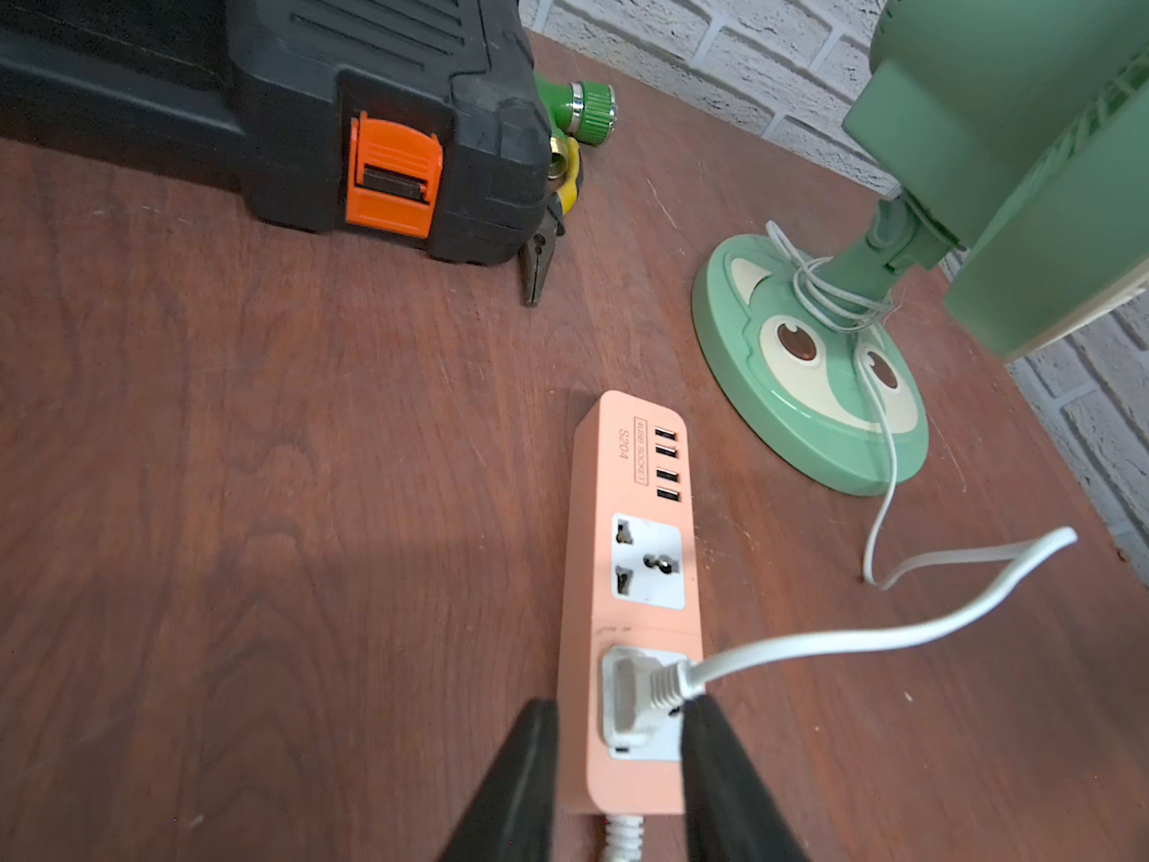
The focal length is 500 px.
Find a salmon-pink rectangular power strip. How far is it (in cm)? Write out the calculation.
Pixel: (631, 574)
Edges: (564, 599), (698, 608)
Size in pixels = √((698 - 564)² + (608 - 599)²) = 134 px
Real size ≈ 5.3 cm
Distance = focal length · real size / size in pixels = 500 · 5.3 / 134 = 19.8 cm
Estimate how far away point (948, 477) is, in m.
0.41
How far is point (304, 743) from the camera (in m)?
0.15
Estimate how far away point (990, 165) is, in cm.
24.8
